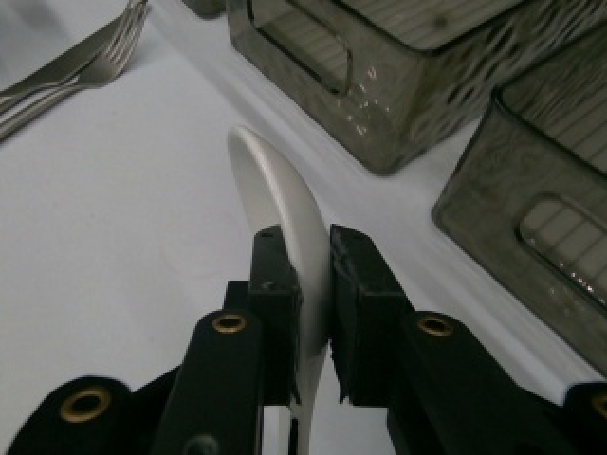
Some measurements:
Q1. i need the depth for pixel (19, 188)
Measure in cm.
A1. 21.1 centimetres

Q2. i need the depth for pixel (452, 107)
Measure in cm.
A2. 21.0 centimetres

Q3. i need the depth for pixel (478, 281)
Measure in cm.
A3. 19.5 centimetres

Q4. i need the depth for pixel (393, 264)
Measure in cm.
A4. 19.7 centimetres

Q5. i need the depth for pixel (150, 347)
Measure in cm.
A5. 17.2 centimetres

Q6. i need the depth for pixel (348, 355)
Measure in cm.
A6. 7.7 centimetres

